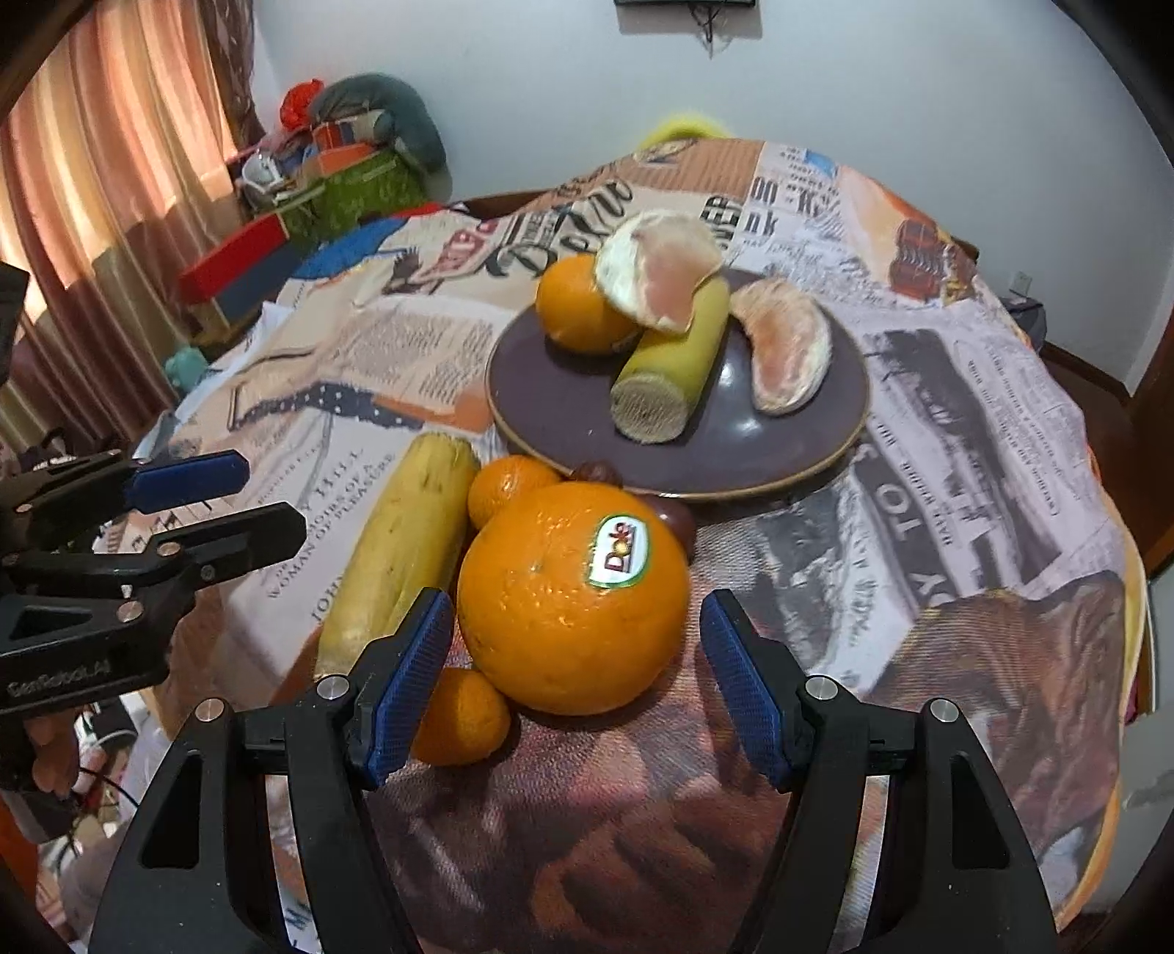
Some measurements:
Input: Is the claim 'the peeled pomelo segment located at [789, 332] is nearer the camera than the big stickered orange located at [572, 588]' false?
Output: yes
Input: If a cursor that belongs on the big stickered orange located at [572, 588] sat on the peeled pomelo segment instead, which way would it be off, right or left?
Output: right
Input: Ranking the objects by how close they appear to the image's bottom edge, closest first, does the big stickered orange located at [572, 588] rank above the peeled pomelo segment?
Output: yes
Input: Taking horizontal pixel position as a number rising toward the right, does the peeled pomelo segment score lower than the big stickered orange located at [572, 588]?
Output: no
